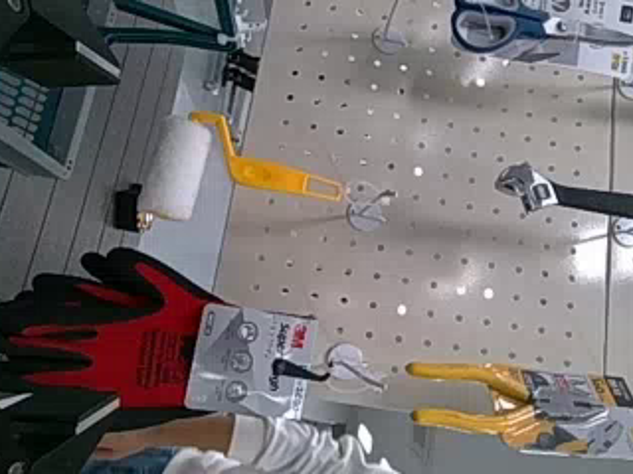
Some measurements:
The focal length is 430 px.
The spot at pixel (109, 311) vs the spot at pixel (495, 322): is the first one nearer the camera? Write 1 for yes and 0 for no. 1
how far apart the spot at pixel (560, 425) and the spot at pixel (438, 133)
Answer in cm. 29.5 cm
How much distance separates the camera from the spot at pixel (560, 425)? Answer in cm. 31.9 cm
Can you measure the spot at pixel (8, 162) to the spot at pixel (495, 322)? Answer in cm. 43.4 cm
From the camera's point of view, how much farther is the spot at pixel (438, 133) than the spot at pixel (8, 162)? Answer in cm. 14.5 cm
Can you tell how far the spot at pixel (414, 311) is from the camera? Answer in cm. 41.7 cm
